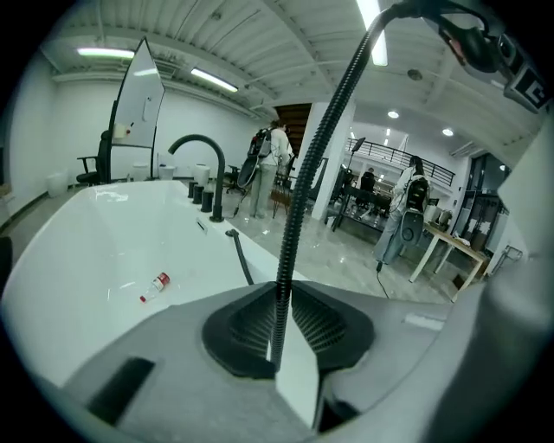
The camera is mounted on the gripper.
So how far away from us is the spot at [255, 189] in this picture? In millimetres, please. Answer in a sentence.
The estimated depth of the spot at [255, 189] from the camera is 1919 millimetres.

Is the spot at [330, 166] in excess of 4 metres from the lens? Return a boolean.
false

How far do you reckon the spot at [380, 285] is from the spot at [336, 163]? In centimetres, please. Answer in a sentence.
The distance from the spot at [380, 285] to the spot at [336, 163] is 221.0 centimetres.

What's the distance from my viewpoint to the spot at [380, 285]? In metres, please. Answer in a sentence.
The distance from the camera to the spot at [380, 285] is 1.190 metres.

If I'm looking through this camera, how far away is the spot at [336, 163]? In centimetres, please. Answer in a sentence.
The camera sees the spot at [336, 163] at a depth of 237.9 centimetres.

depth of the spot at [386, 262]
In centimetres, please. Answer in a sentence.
In this image, the depth of the spot at [386, 262] is roughly 158.3 centimetres.

